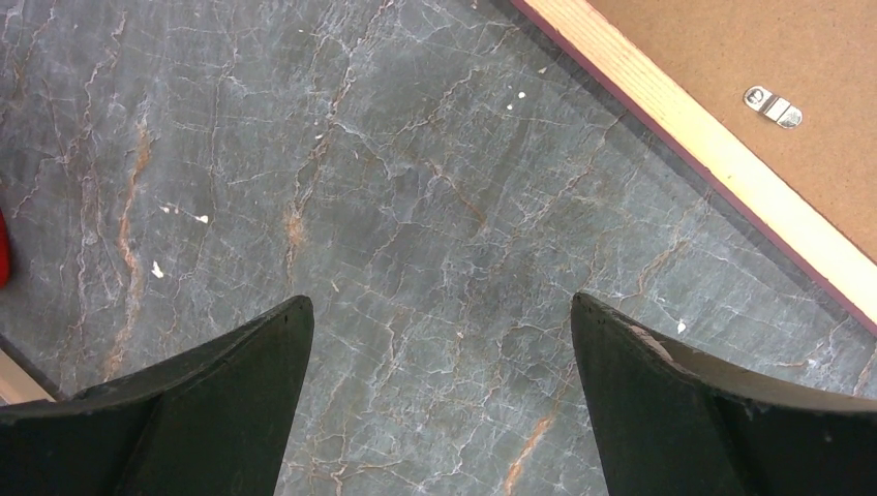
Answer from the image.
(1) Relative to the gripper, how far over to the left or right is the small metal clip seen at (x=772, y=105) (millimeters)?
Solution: For the small metal clip seen at (x=772, y=105): 133 mm to the right.
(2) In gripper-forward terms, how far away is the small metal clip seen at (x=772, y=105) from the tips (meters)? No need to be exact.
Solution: Around 0.08 m to go.
